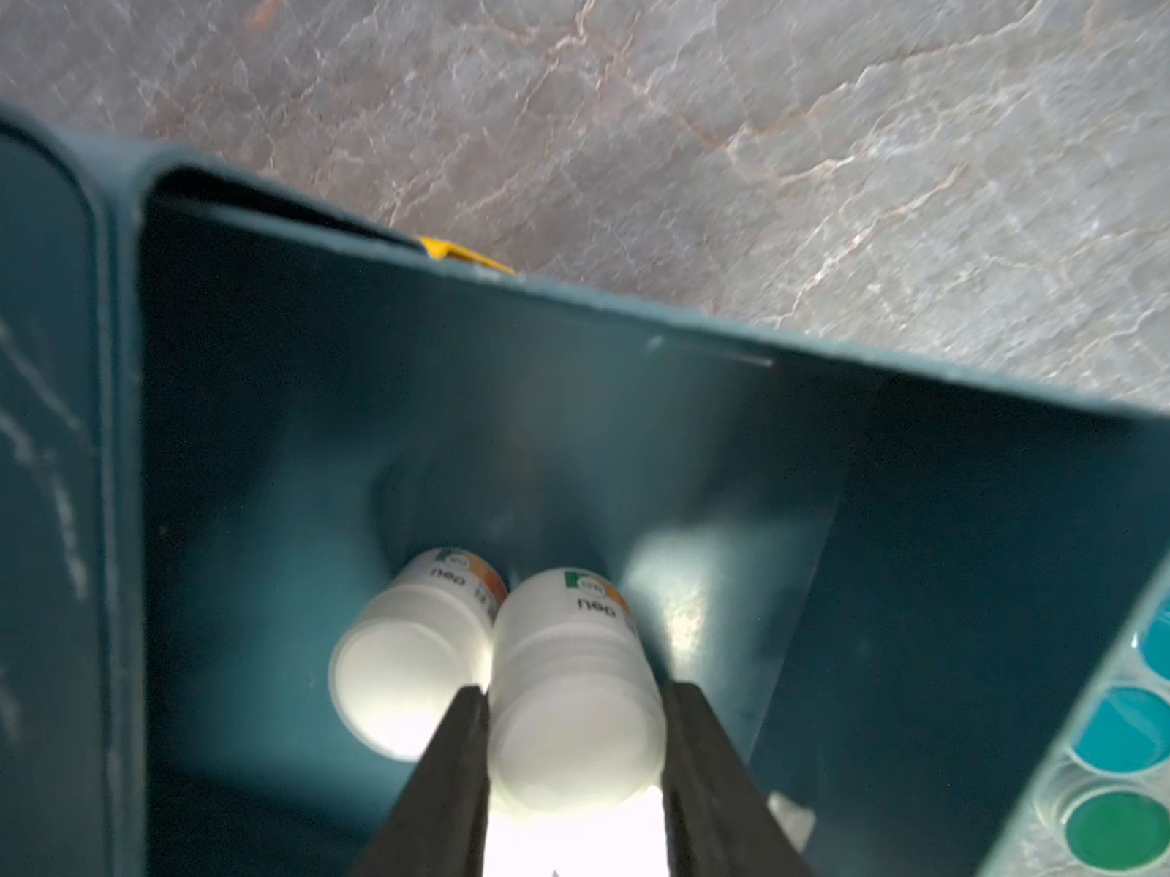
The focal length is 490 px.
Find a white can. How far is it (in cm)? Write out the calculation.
Pixel: (577, 741)
Opposite edges: (490, 691), (657, 691)
Apparent size = 657 - 490 = 167 px
True size ≈ 2.9 cm
Distance = focal length × true size / apparent size = 490 × 2.9 / 167 = 8.5 cm
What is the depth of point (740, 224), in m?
0.178
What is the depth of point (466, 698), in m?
0.089
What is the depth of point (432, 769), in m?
0.073
